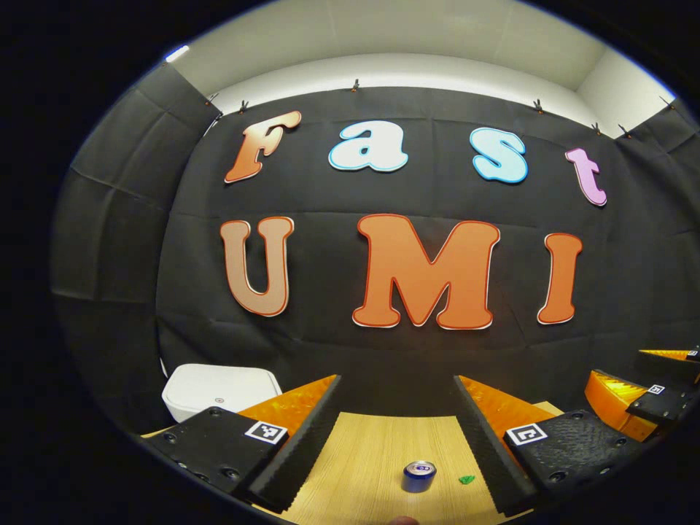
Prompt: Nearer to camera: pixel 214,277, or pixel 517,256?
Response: Pixel 517,256.

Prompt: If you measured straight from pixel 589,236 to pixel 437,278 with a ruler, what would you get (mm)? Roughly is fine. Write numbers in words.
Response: Five hundred forty-seven millimetres.

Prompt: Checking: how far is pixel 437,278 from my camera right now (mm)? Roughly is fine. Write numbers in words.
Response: Five hundred forty-nine millimetres.

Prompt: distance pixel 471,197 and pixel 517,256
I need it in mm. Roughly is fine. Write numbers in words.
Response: Two hundred twenty-two millimetres.

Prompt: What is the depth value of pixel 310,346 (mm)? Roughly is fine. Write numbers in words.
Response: Six hundred forty-five millimetres.

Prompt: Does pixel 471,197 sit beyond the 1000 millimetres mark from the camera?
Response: No.

